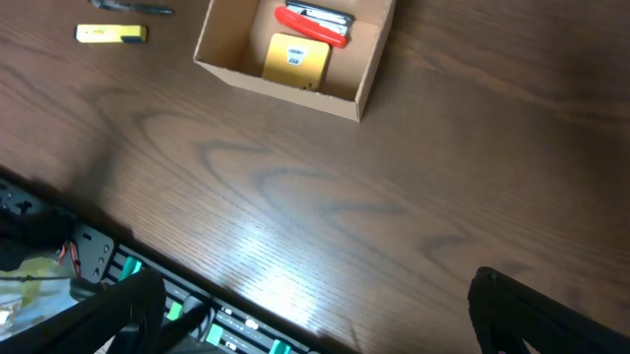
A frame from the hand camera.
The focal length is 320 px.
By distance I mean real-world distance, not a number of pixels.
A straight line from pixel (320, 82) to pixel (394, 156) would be 13.8cm long.
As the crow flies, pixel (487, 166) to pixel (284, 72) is 28.5cm.
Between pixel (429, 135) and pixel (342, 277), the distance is 21.6cm.
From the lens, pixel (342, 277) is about 41.8cm away.
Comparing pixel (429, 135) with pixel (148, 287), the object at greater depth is pixel (429, 135).
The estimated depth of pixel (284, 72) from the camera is 42.4cm.
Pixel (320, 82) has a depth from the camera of 42.4cm.
